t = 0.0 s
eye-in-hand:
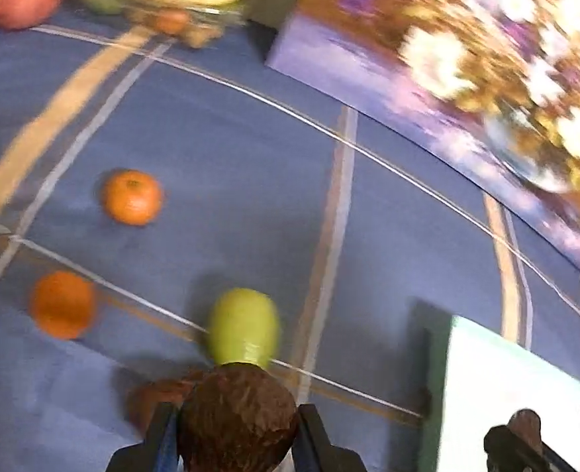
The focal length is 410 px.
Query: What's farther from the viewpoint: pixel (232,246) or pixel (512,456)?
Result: Pixel (232,246) is the farther one.
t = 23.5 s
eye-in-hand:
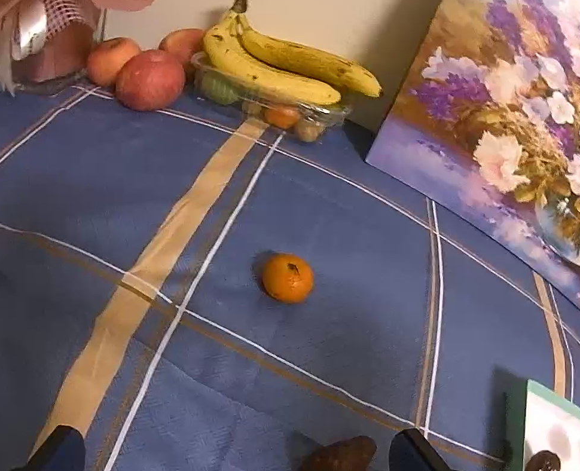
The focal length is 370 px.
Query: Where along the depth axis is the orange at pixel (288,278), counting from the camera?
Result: The orange at pixel (288,278) sits about 25.0 centimeters away.
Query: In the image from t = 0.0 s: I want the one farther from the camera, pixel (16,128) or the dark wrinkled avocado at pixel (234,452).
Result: Pixel (16,128), by depth.
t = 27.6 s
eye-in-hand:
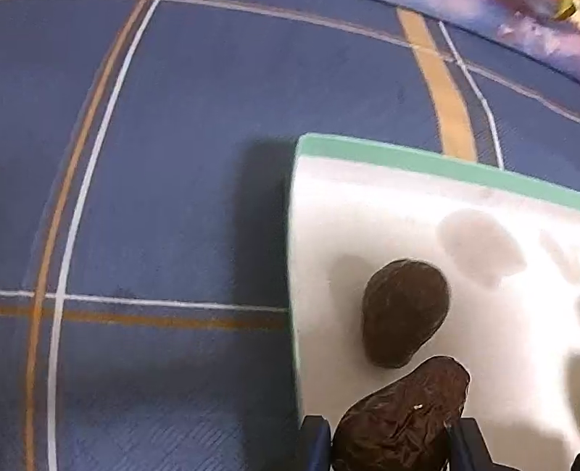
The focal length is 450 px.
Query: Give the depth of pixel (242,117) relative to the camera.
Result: Its depth is about 23.3 centimeters.
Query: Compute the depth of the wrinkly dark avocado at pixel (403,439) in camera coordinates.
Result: That's 9.8 centimeters.
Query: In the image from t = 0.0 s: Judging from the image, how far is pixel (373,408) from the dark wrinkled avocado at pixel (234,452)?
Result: I'd say 18.5 centimeters.
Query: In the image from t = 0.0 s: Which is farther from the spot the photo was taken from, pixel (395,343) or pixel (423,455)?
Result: Farther: pixel (395,343)
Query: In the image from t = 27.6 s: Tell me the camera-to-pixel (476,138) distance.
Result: That's 27.2 centimeters.
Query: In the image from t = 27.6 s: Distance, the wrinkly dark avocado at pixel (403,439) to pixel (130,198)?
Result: Just about 15.4 centimeters.
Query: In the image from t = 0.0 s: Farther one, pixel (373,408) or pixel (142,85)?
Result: Probably pixel (142,85).
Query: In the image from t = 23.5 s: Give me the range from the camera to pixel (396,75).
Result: 45.5 centimeters, roughly.
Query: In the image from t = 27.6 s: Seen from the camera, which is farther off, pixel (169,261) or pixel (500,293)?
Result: I'd go with pixel (500,293).
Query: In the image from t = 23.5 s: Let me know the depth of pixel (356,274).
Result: About 30.5 centimeters.
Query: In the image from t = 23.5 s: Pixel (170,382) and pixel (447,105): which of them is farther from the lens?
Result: Pixel (447,105) is the farther one.
